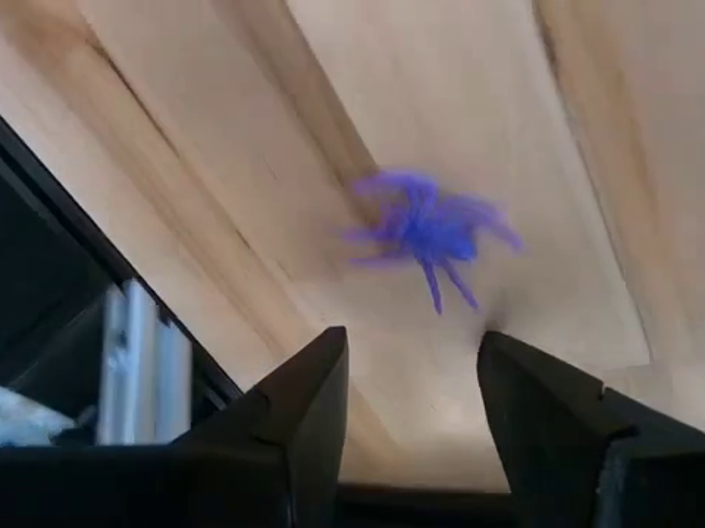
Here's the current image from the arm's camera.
- Is the spot at (680, 170) located more distant from the camera compared to the purple spider at pixel (429, 232)? Return a boolean.
= False
- Out of the spot at (157, 430) and the spot at (576, 305), which is closer in?
= spot at (576, 305)
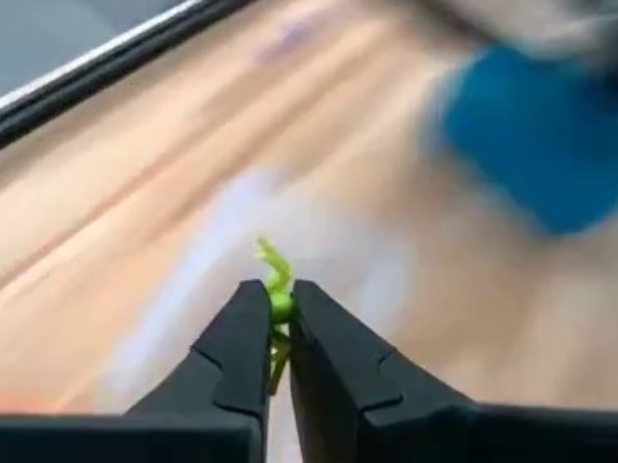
- Is the spot at (475, 394) located more distant from the camera compared to the spot at (118, 334)? Return a boolean.
= True
- Out of the spot at (123, 156) and the spot at (454, 17), which is closer in?
= spot at (123, 156)
